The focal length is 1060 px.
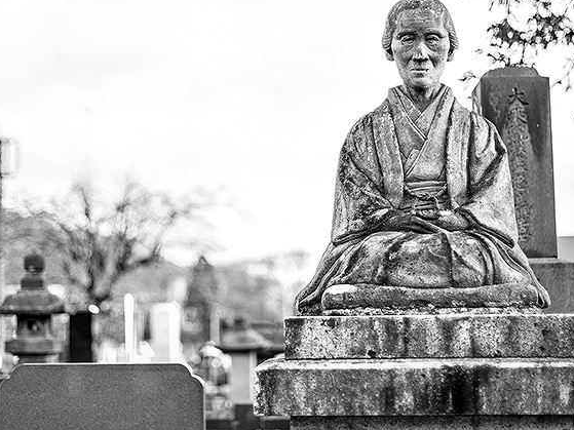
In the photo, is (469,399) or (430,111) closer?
(469,399)

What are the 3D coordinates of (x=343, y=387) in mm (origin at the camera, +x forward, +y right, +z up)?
(4567, 243, -742)

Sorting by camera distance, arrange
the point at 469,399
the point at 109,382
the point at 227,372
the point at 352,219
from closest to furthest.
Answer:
the point at 469,399
the point at 352,219
the point at 109,382
the point at 227,372

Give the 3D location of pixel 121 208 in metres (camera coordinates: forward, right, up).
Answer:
(41.66, -6.52, 0.24)

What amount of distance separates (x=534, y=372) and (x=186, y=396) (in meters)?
4.90

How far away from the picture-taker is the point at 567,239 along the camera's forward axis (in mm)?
70921

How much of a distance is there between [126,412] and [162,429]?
1.14 ft

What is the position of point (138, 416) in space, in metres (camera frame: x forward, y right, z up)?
(9.02, -1.27, -1.71)

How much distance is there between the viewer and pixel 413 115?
18.7ft

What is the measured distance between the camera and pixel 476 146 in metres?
5.60

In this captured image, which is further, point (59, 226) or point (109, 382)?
point (59, 226)

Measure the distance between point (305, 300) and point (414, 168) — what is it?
2.96ft

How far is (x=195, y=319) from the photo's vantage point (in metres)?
68.5

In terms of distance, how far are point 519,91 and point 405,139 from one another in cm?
646

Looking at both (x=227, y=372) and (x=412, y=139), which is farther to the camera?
(x=227, y=372)

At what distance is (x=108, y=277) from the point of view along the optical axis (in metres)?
42.4

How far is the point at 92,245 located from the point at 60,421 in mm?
32526

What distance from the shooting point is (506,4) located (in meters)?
12.8

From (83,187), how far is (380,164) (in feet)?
124

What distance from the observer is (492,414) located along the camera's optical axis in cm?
458

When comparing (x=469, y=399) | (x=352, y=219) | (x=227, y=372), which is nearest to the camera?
(x=469, y=399)

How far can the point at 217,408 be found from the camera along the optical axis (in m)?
22.6

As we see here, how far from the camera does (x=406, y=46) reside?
220 inches
